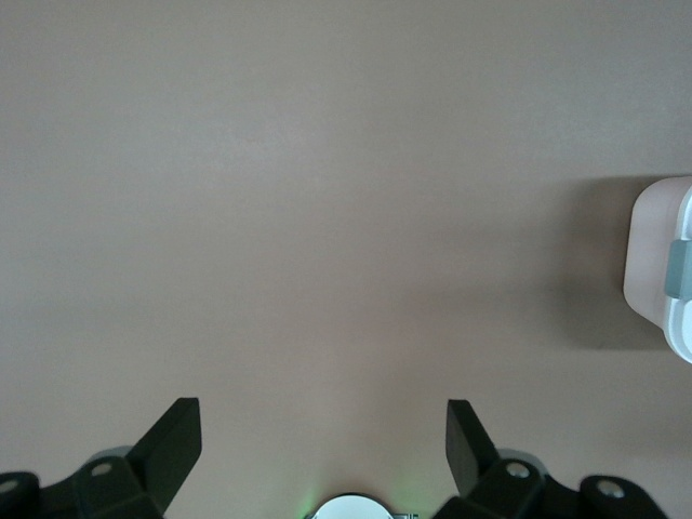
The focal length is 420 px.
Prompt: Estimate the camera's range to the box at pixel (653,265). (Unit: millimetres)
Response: 516 millimeters

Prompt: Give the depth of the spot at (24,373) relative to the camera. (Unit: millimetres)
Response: 695 millimeters

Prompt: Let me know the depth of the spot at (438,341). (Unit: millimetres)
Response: 643 millimeters

